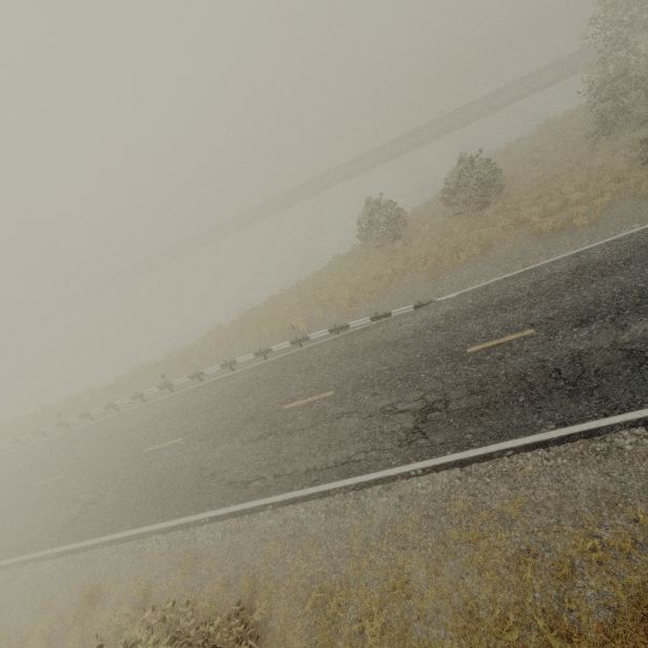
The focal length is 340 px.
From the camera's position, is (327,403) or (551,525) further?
(327,403)

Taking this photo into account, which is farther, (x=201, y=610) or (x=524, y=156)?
(x=524, y=156)

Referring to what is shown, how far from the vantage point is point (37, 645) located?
416 inches

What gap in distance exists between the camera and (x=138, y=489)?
1403 centimetres

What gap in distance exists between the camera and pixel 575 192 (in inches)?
665

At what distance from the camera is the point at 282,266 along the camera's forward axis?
27.9 m

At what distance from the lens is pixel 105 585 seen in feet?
37.6

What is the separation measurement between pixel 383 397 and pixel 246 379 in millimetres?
7527

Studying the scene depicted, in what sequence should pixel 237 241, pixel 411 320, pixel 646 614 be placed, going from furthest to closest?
1. pixel 237 241
2. pixel 411 320
3. pixel 646 614

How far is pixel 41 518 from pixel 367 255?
69.4 feet

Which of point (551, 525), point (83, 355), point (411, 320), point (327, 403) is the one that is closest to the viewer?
point (551, 525)

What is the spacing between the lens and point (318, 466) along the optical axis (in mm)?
11114

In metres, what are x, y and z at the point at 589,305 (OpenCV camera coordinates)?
(8.83, -0.64, 11.09)

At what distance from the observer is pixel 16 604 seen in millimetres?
12628

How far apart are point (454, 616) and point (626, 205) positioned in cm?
1691

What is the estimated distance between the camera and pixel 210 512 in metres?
11.7

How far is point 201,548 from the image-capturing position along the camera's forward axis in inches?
432

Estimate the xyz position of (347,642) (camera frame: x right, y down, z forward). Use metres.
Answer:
(0.53, 7.17, 7.63)

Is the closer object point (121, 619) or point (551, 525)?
point (551, 525)

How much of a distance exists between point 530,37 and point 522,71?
24827 millimetres
